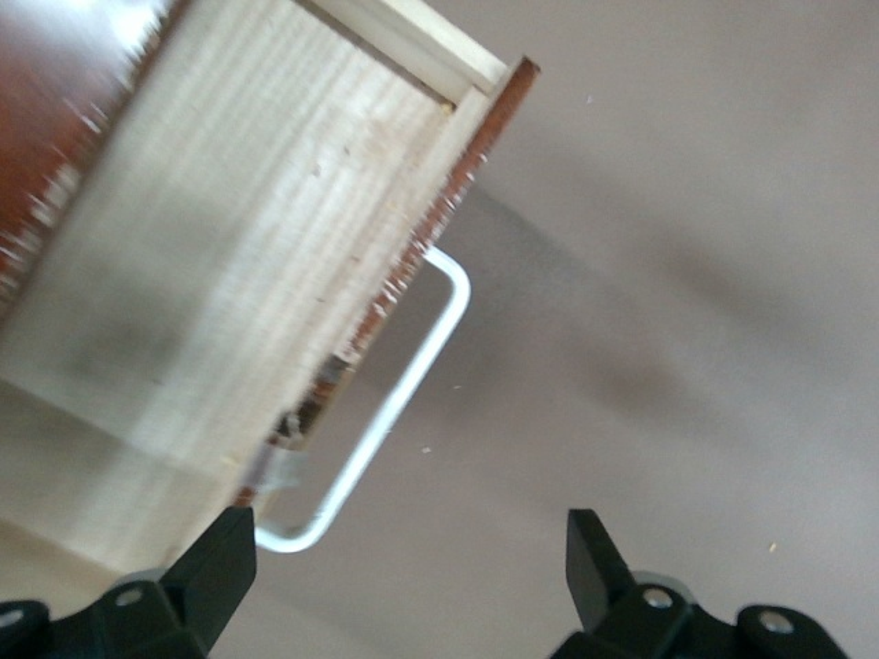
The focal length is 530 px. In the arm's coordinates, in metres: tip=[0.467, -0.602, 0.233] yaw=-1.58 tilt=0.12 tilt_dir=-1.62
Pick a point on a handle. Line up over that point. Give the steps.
Handle: at (276, 538)
Going straight down, the gripper lands at: (392, 387)
Offset right in the picture ≈ -0.063 m
Offset up in the picture ≈ -0.047 m
Picture right, in the arm's axes = (cos(yaw), sin(yaw)) = (cos(-1.58), sin(-1.58)) = (-0.009, -1.000)
Picture up, in the arm's axes = (-sin(yaw), cos(yaw)) = (1.000, -0.009)
Move = offset right · picture right + offset up · picture up = -0.063 · (-0.009, -1.000) + (-0.047) · (1.000, -0.009) = (-0.046, 0.063) m
Goal = tip + move = (0.467, -0.602) + (-0.046, 0.063) = (0.421, -0.539) m
Length of the move = √((-0.046)² + 0.063²) = 0.078 m
Lined up to begin with (within 0.02 m)? 0.078 ≥ 0.02, so no
